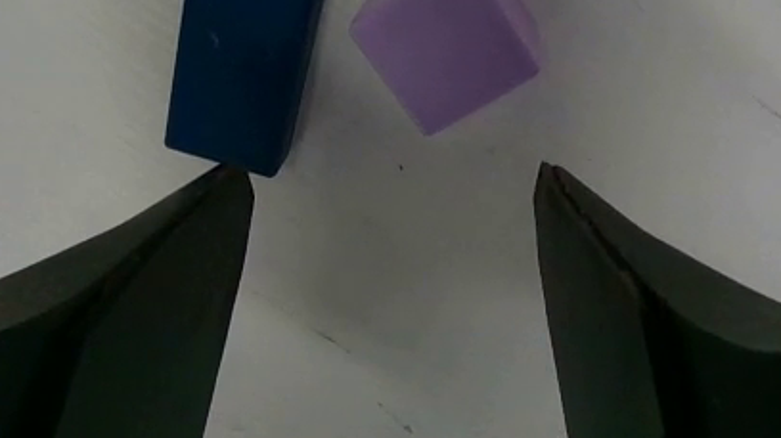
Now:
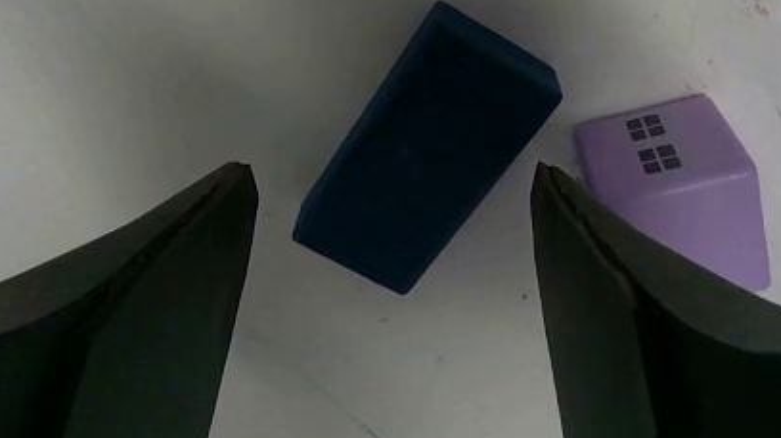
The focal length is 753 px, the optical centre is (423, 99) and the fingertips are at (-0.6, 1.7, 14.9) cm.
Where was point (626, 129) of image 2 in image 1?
out of view
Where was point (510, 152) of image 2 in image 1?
[310, 21]
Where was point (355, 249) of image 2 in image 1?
[218, 143]
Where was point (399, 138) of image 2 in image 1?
[211, 32]
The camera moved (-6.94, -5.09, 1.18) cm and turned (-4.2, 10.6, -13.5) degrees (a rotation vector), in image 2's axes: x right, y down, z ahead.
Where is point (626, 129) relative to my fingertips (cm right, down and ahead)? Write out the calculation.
In image 1: out of view, so can't triangulate
Depth by eye ~ 15.4 cm
Right of the camera = (x - centre x) * depth / focal length = (626 - 423) * 15.4 / 753 = 4.2 cm
Down from the camera = (y - centre y) * depth / focal length = (129 - 99) * 15.4 / 753 = 0.6 cm
From the fingertips = (right, down, depth) - fingertips = (4.2, 0.6, 15.4) - (-0.6, 1.7, 14.9) = (4.8, -1.1, 0.5) cm
Would closing now pinch that exact spot? maybe
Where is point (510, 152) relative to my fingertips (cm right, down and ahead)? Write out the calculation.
In image 1: (310, 21)
Lens distortion: small
Corrected for the turn = (310, 21) rotated by (4.2, -10.6, 13.5) degrees = (191, -82)
Parallax in x = 191 - 510 = -319 px
Pixels from centre = 191 - 423 = -232 px
Depth = (focal length * move right - pixels from centre * move ahead) / parallax = (753 * (-6.94) - (-232) * 1.18) / (-319) = (-5225.82 - (-273.76)) / (-319) = -4952.06 / (-319) = 15.5 cm
Right of the camera = (x - centre x) * depth / focal length = (510 - 423) * 15.5 / 753 = 1.8 cm
Down from the camera = (y - centre y) * depth / focal length = (152 - 99) * 15.5 / 753 = 1.1 cm
From the fingertips = (right, down, depth) - fingertips = (1.8, 1.1, 15.5) - (-0.6, 1.7, 14.9) = (2.4, -0.6, 0.6) cm
Would closing now pinch that exact spot? maybe
